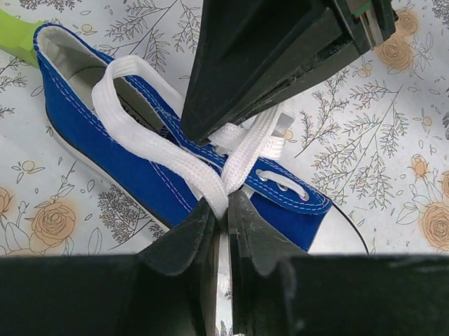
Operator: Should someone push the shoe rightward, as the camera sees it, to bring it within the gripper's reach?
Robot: No.
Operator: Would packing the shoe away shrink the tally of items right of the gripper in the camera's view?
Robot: Yes.
